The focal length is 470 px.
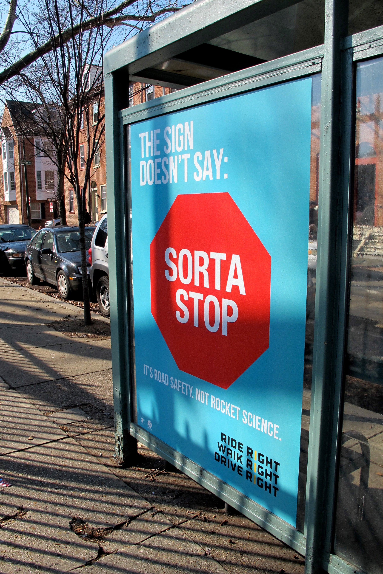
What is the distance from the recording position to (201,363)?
9.36ft

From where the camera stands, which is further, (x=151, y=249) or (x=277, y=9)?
(x=151, y=249)

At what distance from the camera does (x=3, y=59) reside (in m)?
8.07

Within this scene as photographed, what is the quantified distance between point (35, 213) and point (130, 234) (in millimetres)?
48368

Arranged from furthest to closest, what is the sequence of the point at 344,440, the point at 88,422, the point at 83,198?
1. the point at 83,198
2. the point at 88,422
3. the point at 344,440

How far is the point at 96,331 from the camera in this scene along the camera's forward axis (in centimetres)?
799

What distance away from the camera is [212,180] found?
8.66 ft

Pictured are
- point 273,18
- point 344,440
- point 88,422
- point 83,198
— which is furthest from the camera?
point 83,198

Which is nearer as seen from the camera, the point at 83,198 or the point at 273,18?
the point at 273,18

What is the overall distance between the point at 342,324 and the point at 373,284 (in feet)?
0.73

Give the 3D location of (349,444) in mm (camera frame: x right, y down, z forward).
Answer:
(697, 694, 2070)

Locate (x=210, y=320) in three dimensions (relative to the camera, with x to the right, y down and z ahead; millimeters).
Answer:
(111, 195, 2752)

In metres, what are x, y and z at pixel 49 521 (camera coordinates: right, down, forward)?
(-0.90, 1.50, 3.00)

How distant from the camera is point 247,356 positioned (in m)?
2.50

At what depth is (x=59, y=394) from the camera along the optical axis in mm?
5195

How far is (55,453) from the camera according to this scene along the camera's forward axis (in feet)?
12.8

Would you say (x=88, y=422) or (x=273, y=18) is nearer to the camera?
(x=273, y=18)

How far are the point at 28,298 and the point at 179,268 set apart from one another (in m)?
9.22

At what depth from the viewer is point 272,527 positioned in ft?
7.90

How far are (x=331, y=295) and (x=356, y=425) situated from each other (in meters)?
0.58

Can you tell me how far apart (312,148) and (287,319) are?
787mm

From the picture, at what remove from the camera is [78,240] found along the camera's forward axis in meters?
11.9

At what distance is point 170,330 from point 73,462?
4.91 ft
